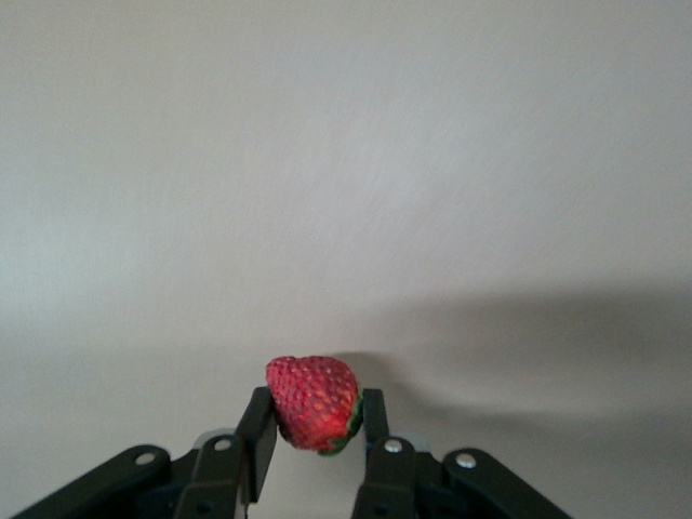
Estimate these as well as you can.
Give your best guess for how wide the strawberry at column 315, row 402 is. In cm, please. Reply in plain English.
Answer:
The strawberry at column 315, row 402 is approximately 3.0cm in width.
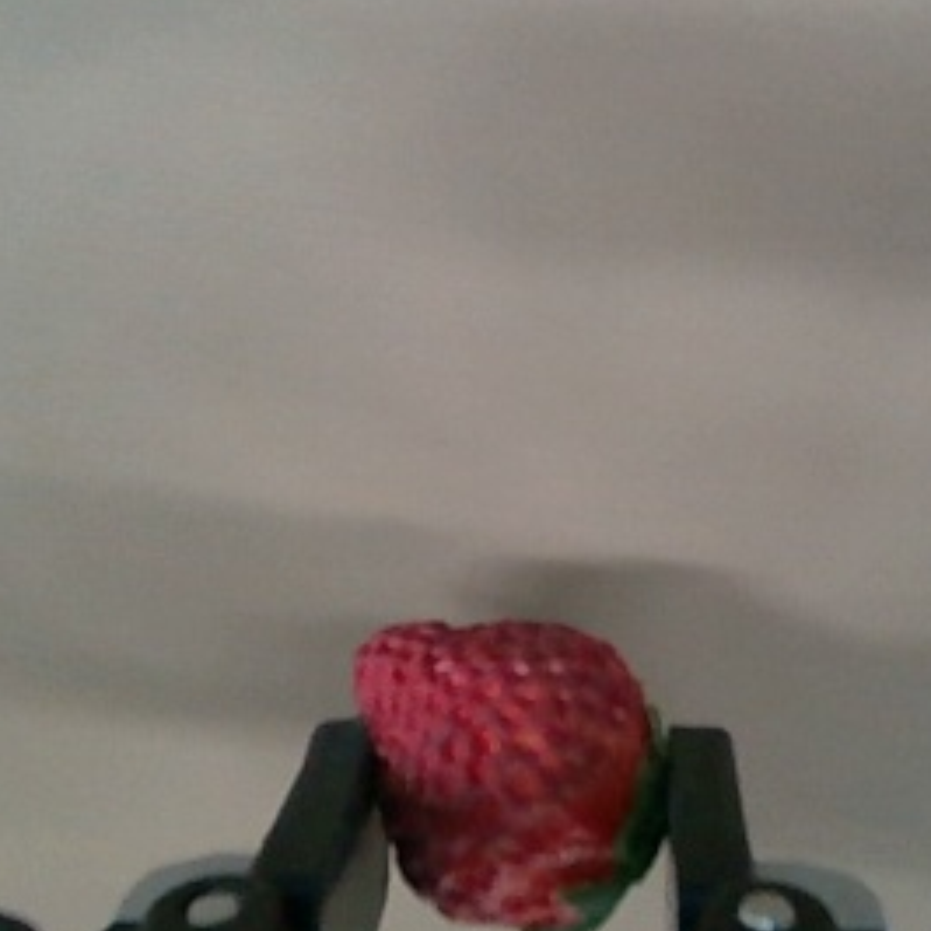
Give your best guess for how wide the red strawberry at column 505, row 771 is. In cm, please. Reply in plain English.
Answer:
The red strawberry at column 505, row 771 is approximately 3.0cm in width.
